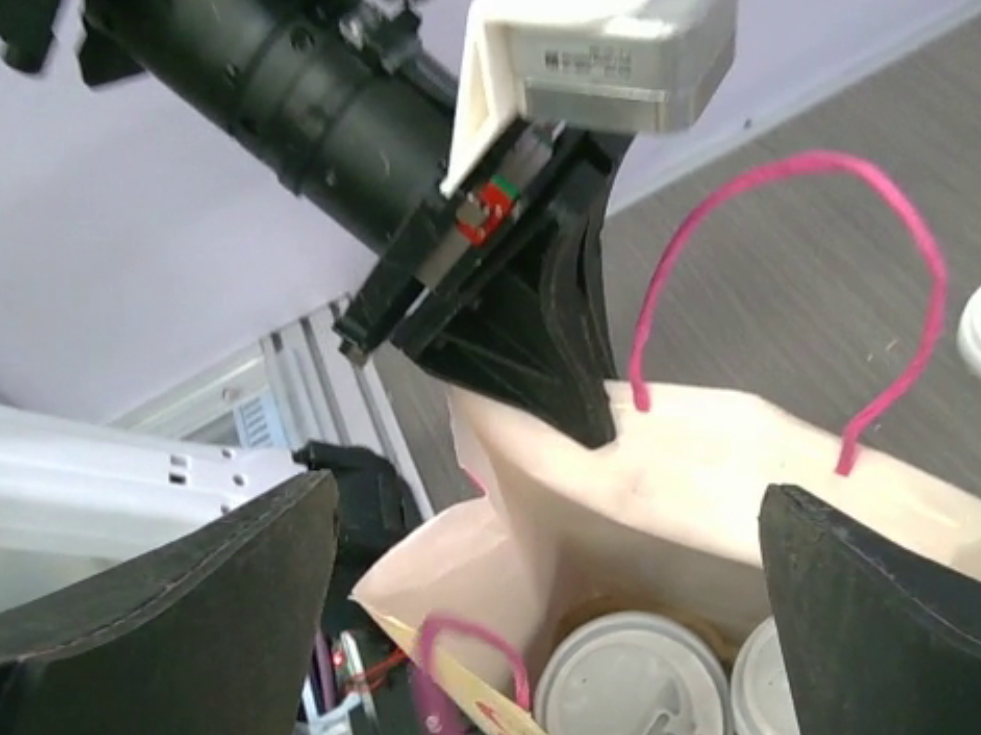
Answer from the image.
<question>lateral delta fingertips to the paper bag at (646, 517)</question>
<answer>3.6 centimeters to the right.</answer>
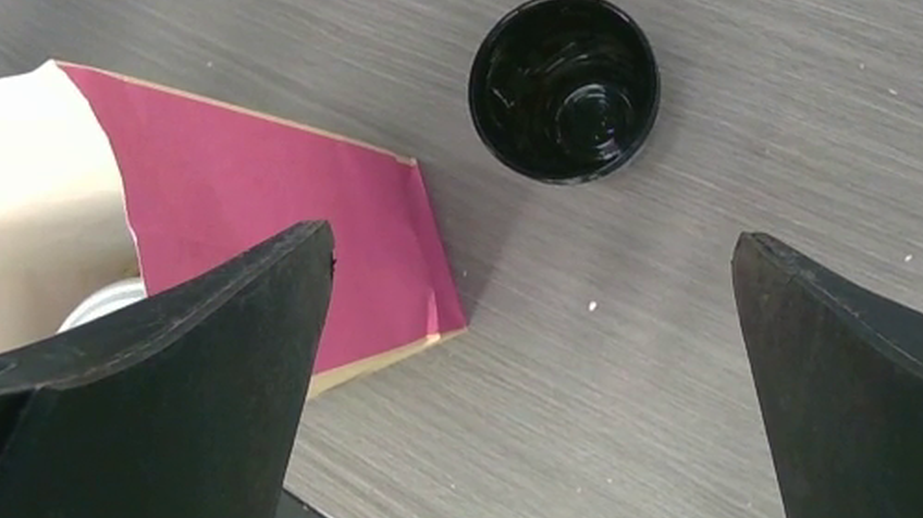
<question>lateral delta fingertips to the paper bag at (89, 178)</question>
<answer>17.0 centimeters to the left.</answer>
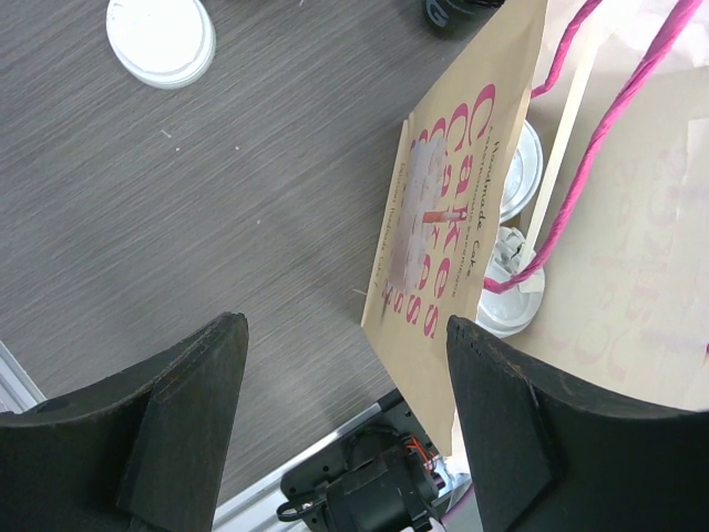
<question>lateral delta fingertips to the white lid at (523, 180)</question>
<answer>12.5 centimeters to the right.</answer>
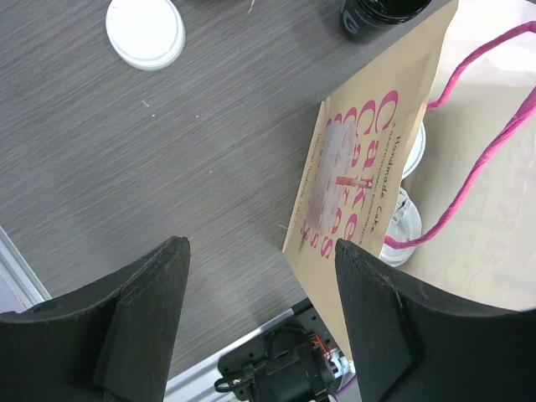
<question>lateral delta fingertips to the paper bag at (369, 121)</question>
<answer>8.1 centimeters to the right.</answer>
